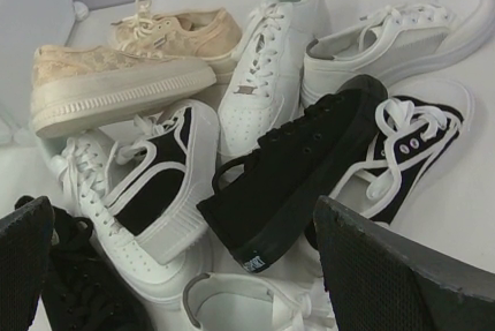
Operator: Rejecting the object shown higher in the frame, which of the beige shoe @ (x=94, y=87) or the black shoe @ (x=264, y=208) would be chosen?
Robot: The black shoe
Operator: Would moving the beige shoe @ (x=94, y=87) rightward in the camera view bring it horizontally closer to the black shoe @ (x=264, y=208)?
Robot: Yes
Operator: Which is horizontally closer to the right edge of the image, the beige shoe @ (x=94, y=87) or the black shoe @ (x=264, y=208)?
Robot: The black shoe
Operator: Shifting the gripper to the camera's right: is that moving closer to the white shoe @ (x=402, y=40)?
Robot: Yes
